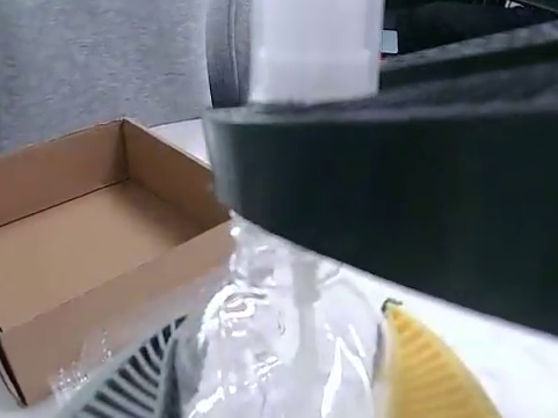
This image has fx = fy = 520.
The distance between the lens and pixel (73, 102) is 44 cm.
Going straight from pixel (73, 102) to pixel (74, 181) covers 8 cm.
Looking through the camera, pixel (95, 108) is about 45 cm away.
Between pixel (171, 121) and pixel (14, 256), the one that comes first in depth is pixel (14, 256).
